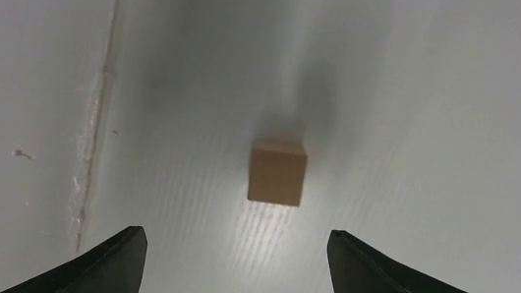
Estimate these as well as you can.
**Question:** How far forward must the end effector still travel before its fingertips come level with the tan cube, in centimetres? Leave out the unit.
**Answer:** 6.5

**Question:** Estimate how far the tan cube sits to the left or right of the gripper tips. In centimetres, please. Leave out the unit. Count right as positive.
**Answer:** +2.3

